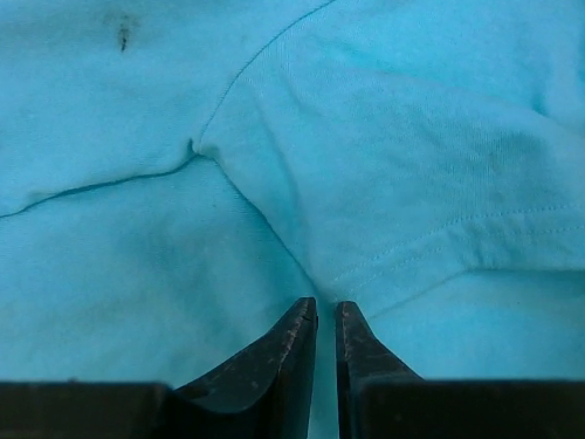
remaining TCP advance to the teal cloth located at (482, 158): 4 cm
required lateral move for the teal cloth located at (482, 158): Right
